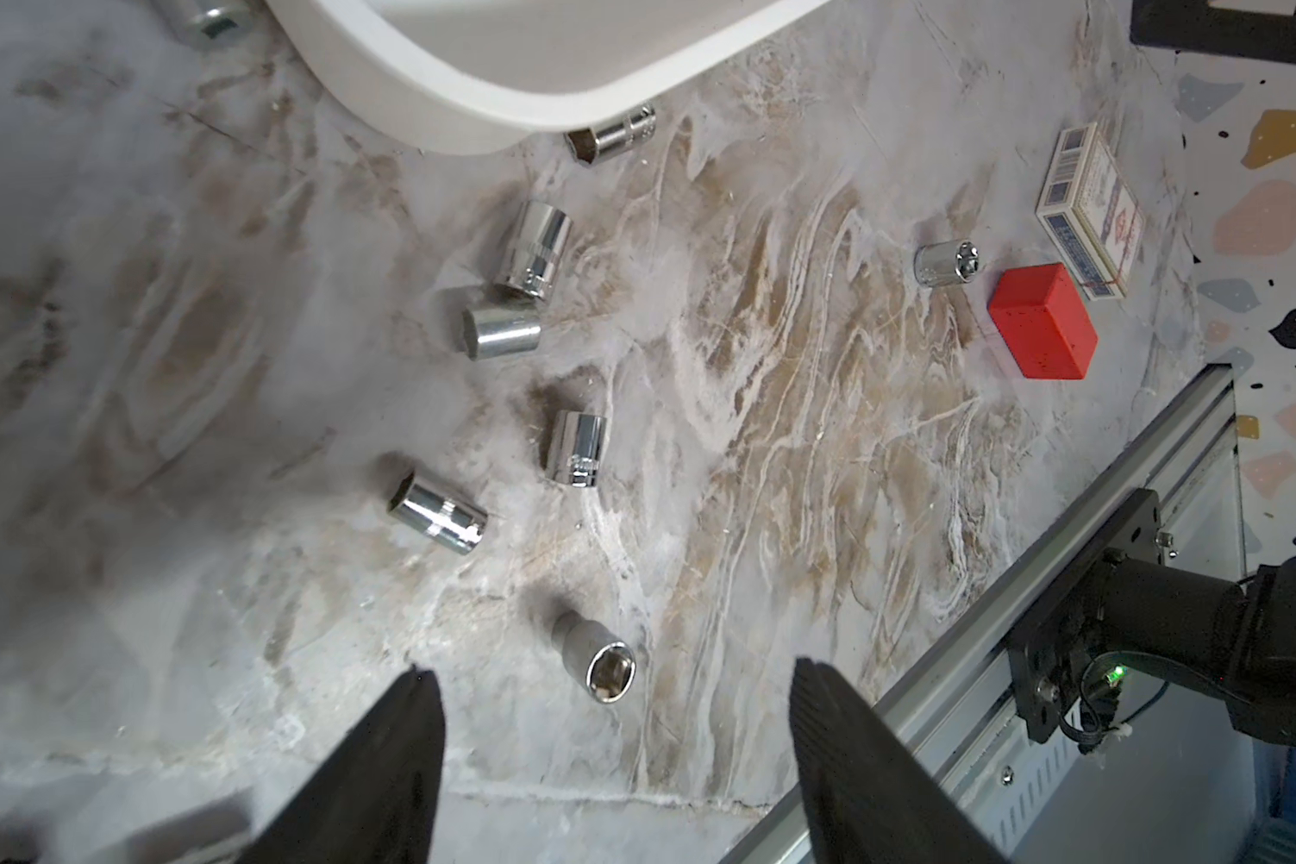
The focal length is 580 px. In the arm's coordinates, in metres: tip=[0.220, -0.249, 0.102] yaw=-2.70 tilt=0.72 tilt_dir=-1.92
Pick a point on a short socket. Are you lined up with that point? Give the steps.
Short socket: at (424, 506)
Going straight down, the gripper lands at: (456, 555)
Offset right in the picture: about -0.012 m
Offset up in the picture: about 0.018 m
Picture right, in the arm's axes = (cos(yaw), sin(yaw)) = (cos(-2.70), sin(-2.70)) = (-0.904, -0.427)
Picture up, in the arm's axes = (-sin(yaw), cos(yaw)) = (0.427, -0.904)
Move = offset right * picture right + offset up * picture up = -0.012 * (-0.904, -0.427) + 0.018 * (0.427, -0.904) = (0.019, -0.011) m
Target = tip + move = (0.220, -0.249) + (0.019, -0.011) = (0.239, -0.260) m
Distance to move = sqrt(0.019^2 + (-0.011)^2) = 0.022 m
Lined up (within 0.02 m)? 0.022 >= 0.02, so no
